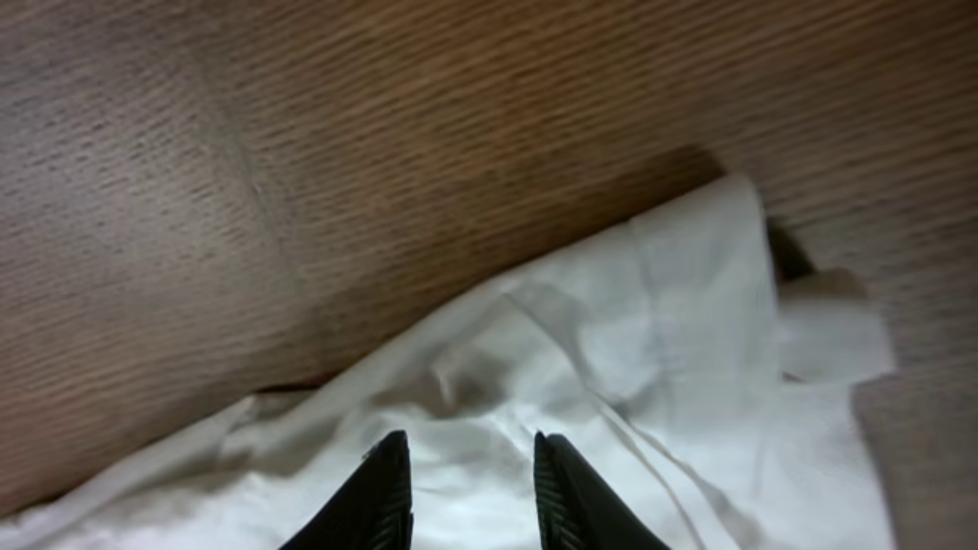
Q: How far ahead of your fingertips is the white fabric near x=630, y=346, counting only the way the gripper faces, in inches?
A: 1.1in
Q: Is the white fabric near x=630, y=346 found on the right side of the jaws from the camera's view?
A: yes
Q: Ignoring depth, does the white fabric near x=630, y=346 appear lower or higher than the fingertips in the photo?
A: higher
